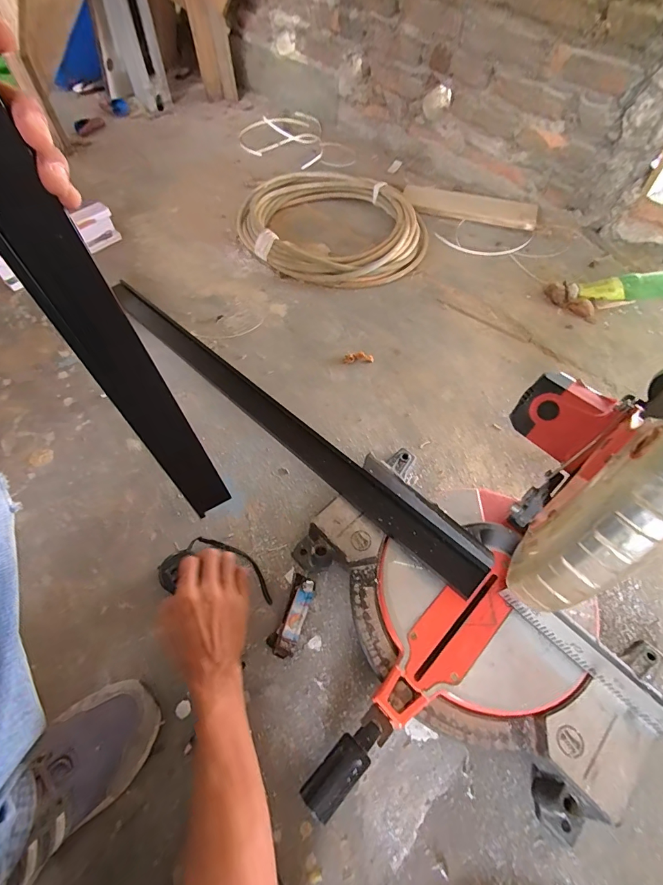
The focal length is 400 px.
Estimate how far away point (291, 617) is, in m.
0.544
